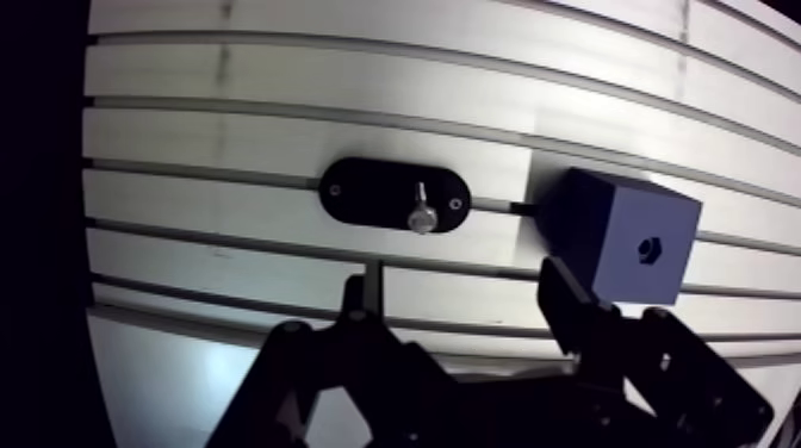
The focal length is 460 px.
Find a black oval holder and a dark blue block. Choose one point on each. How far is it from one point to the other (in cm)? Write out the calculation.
Black oval holder: pixel (368, 186), depth ≈ 30.7 cm
Dark blue block: pixel (615, 223), depth ≈ 25.2 cm
Offset in the image plane ≈ 15.2 cm
Depth offset = 30.7 − 25.2 = 5.5 cm
Straight-line distance = √(offset in the image plane² + depth offset²) = √(15.2² + 5.5²) = 16.2 cm
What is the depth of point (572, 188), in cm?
30.2
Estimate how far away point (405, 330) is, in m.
0.351
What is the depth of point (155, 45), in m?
0.287
